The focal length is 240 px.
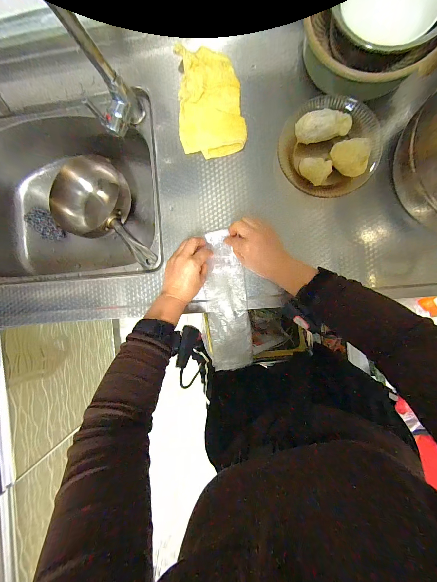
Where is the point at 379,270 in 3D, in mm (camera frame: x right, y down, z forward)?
(474, -59, 702)

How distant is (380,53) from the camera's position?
1.321 feet

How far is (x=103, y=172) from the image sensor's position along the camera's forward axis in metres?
0.674

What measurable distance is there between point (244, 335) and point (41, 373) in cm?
72.5

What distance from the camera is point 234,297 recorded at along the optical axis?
19.12 inches

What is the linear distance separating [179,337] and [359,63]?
579 millimetres

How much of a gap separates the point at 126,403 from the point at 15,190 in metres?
0.760

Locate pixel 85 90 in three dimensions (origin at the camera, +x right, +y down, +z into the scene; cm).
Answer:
(-29.2, -44.1, 52.4)

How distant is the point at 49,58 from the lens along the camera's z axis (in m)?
0.510

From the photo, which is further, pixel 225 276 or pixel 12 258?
pixel 12 258

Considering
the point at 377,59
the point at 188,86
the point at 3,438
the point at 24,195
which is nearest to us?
the point at 377,59

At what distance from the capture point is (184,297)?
16.69 inches

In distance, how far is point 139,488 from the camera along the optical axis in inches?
10.28

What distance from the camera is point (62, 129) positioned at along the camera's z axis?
62.0 cm

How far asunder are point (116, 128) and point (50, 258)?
0.447 meters

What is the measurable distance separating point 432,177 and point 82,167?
0.765 metres

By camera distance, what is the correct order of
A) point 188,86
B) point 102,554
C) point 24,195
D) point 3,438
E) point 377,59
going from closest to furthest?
point 102,554, point 377,59, point 188,86, point 3,438, point 24,195

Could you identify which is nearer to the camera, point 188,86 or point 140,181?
point 188,86

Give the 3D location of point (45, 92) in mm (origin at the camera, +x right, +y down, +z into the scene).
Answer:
(-402, -462, 555)

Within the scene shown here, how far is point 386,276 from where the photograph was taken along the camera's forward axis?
0.698m

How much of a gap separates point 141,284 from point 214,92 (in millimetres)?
417

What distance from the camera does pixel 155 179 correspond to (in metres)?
0.519
